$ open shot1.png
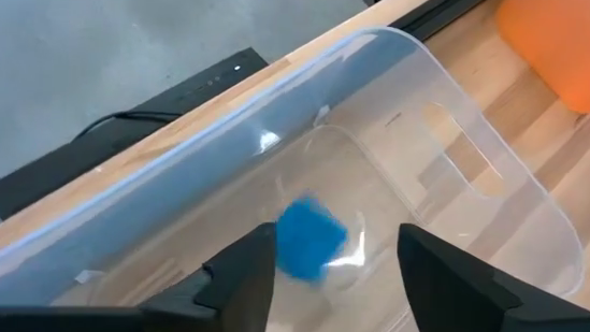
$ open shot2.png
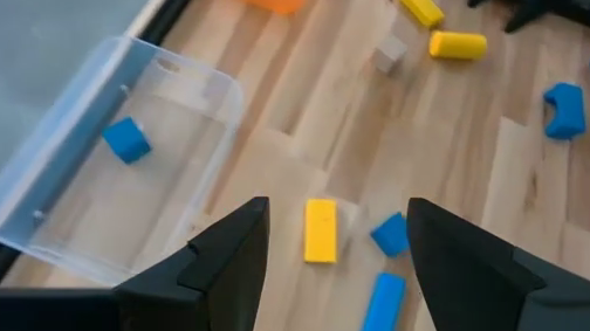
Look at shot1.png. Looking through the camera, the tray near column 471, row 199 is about 22.3 cm away.
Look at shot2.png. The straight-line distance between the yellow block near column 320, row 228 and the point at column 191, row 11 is 30.4 cm.
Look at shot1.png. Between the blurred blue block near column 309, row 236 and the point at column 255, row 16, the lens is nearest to the blurred blue block near column 309, row 236.
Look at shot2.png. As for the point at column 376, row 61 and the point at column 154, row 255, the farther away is the point at column 376, row 61.
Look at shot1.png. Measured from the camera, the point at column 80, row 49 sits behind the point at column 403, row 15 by 89.1 cm.
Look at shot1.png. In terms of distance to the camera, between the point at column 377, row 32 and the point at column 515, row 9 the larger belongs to the point at column 515, row 9.
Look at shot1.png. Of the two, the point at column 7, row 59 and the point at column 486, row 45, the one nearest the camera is the point at column 486, row 45.
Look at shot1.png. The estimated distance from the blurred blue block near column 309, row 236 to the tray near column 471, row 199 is 13.1 cm.
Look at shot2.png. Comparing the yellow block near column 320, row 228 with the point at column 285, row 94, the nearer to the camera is the yellow block near column 320, row 228.
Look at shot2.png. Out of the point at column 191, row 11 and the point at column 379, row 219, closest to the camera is the point at column 379, row 219.
